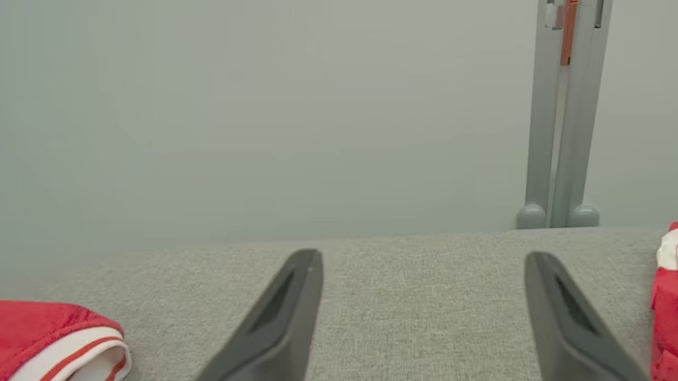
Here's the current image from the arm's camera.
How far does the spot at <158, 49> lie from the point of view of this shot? I'd estimate 0.634 meters.
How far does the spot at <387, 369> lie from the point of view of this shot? I'd estimate 0.238 meters.
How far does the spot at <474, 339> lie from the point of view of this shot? I'd estimate 0.249 meters.
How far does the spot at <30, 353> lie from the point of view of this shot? I'd estimate 0.227 meters.
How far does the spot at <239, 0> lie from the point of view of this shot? I'd estimate 0.600 meters.
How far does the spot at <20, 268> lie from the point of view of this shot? I'd estimate 0.788 meters.
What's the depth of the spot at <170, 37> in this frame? Close to 0.626 meters.
